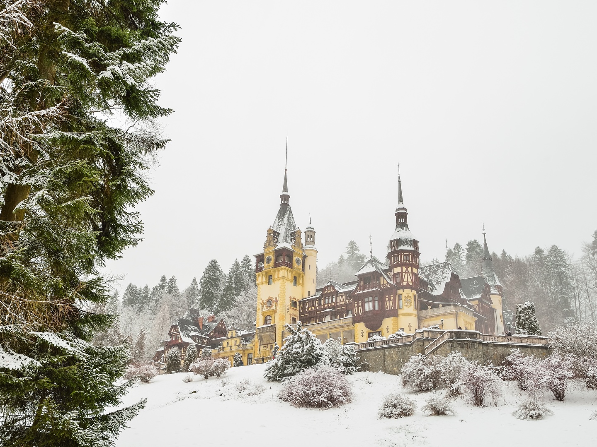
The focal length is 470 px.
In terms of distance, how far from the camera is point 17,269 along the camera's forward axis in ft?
19.7

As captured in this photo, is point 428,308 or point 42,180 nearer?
point 42,180

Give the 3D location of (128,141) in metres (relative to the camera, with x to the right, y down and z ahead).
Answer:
(-3.32, -1.60, 9.00)

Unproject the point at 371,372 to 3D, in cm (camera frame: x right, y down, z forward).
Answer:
(478, 987, 3160)

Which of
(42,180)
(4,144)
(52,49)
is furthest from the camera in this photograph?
(52,49)

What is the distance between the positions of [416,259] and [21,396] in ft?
144

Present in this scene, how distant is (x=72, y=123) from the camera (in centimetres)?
783

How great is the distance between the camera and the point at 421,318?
153ft

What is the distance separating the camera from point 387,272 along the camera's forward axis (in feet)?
173

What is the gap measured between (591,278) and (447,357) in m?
57.2

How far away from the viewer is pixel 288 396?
25.0m

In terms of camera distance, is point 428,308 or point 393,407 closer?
point 393,407

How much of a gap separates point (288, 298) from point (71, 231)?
4620 centimetres

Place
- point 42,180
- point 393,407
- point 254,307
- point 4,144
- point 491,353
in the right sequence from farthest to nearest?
point 254,307 > point 491,353 > point 393,407 > point 42,180 > point 4,144

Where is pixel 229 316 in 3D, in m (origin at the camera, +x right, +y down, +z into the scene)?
(-10.08, 13.48, 68.07)

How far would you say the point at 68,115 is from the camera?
8.19 metres

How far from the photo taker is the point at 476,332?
97.3ft

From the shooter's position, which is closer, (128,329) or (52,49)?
(52,49)

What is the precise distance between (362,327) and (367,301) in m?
2.55

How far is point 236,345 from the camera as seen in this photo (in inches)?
2123

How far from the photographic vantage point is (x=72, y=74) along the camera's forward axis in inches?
284

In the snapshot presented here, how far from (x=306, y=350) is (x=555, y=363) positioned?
1365 cm

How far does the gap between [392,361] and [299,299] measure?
23.6m
